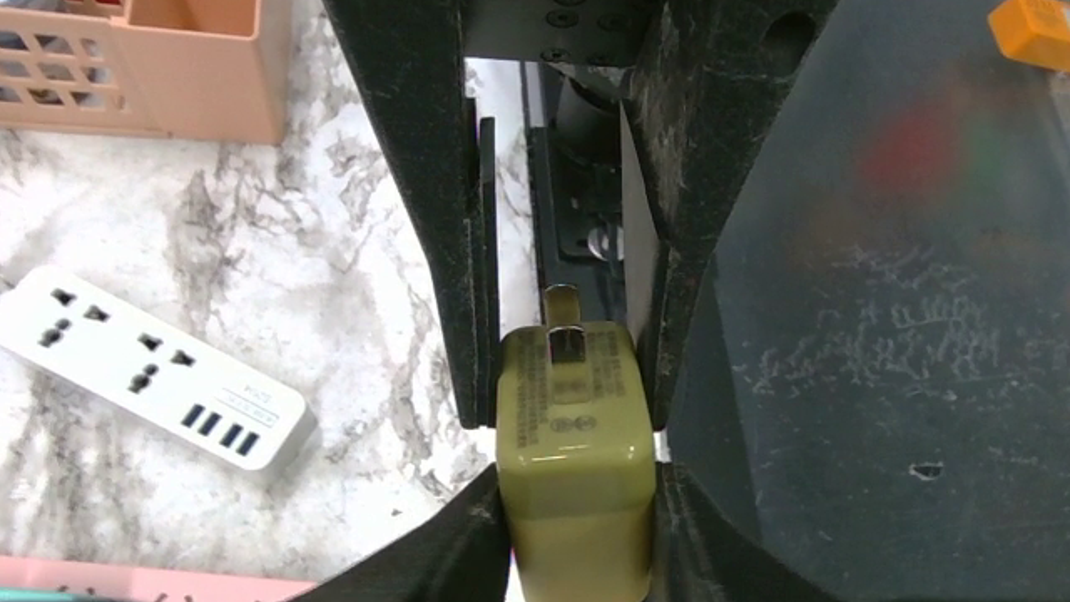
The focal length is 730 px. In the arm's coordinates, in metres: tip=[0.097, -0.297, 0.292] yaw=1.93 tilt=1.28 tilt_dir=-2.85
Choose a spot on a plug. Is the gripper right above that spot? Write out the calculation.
Plug: at (575, 464)
Spot straight below the gripper: (583, 478)
Gap right in the image ~ -0.007 m
Gap up in the image ~ -0.006 m
Image right, in the arm's axes = (cos(yaw), sin(yaw)) = (cos(1.93), sin(1.93)) = (-0.352, 0.936)
Image up, in the arm's axes = (-sin(yaw), cos(yaw)) = (-0.936, -0.352)
Move = gap right * image right + gap up * image up = -0.007 * (-0.352, 0.936) + (-0.006) * (-0.936, -0.352) = (0.008, -0.004) m
New position = tip + move = (0.097, -0.297) + (0.008, -0.004) = (0.105, -0.301) m
Distance to move = sqrt(0.008**2 + (-0.004)**2) = 0.009 m
Lined up (within 0.02 m)? 0.009 < 0.02, so yes
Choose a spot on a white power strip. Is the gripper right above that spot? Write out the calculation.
White power strip: at (144, 367)
Spot straight below the gripper: (583, 478)
Gap right in the image ~ -0.184 m
Gap up in the image ~ 0.115 m
Image right, in the arm's axes = (cos(yaw), sin(yaw)) = (cos(1.93), sin(1.93)) = (-0.352, 0.936)
Image up, in the arm's axes = (-sin(yaw), cos(yaw)) = (-0.936, -0.352)
Move = gap right * image right + gap up * image up = -0.184 * (-0.352, 0.936) + 0.115 * (-0.936, -0.352) = (-0.043, -0.213) m
New position = tip + move = (0.097, -0.297) + (-0.043, -0.213) = (0.054, -0.510) m
Distance to move = sqrt((-0.043)**2 + (-0.213)**2) = 0.217 m
Lined up (within 0.02 m)? 0.217 >= 0.02, so no
